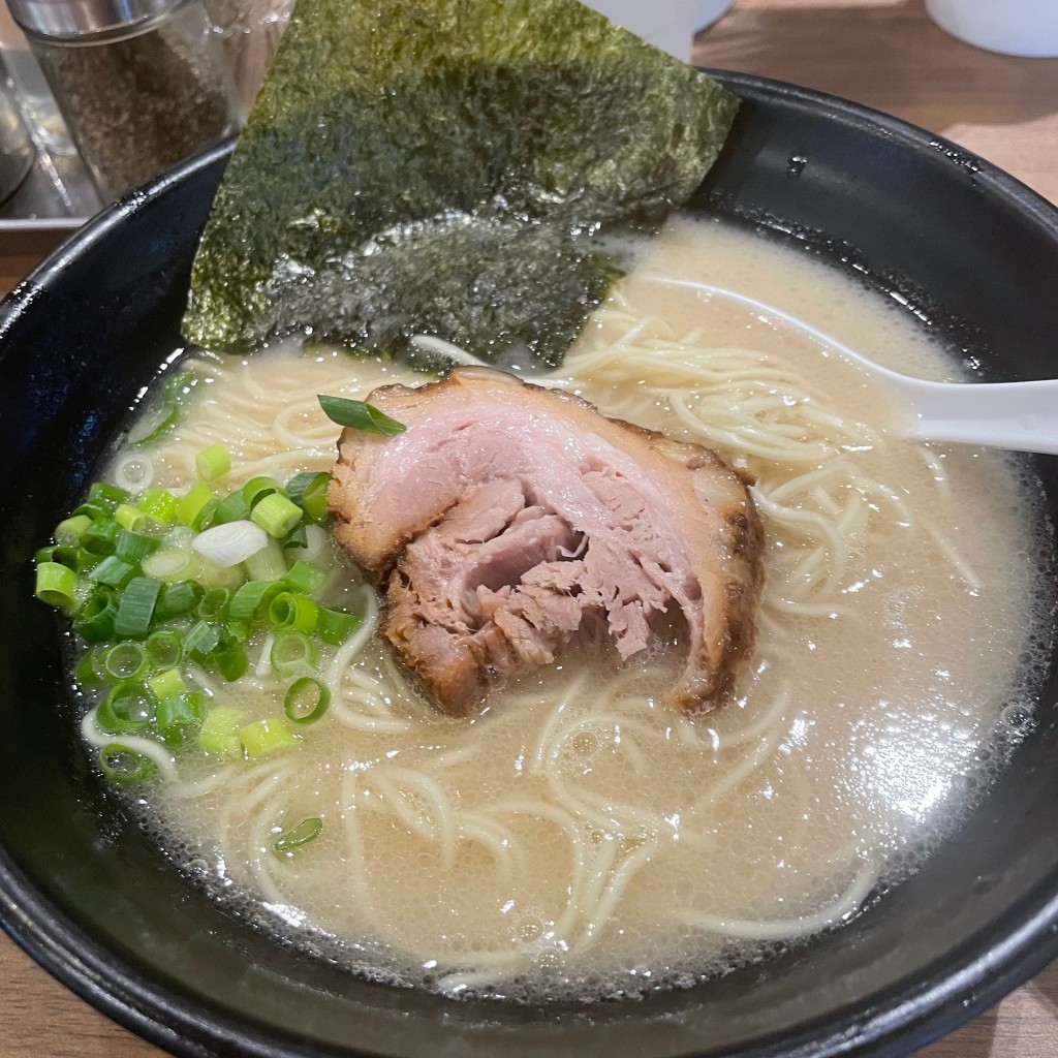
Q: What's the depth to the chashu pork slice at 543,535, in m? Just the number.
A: 0.250
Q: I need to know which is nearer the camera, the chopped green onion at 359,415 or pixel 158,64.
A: chopped green onion at 359,415
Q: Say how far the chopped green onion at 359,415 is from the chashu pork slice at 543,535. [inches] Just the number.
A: 1.7
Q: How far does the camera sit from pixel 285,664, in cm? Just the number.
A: 24.8
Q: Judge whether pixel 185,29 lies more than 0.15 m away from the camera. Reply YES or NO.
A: YES
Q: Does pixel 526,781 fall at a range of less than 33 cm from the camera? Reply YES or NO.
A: YES
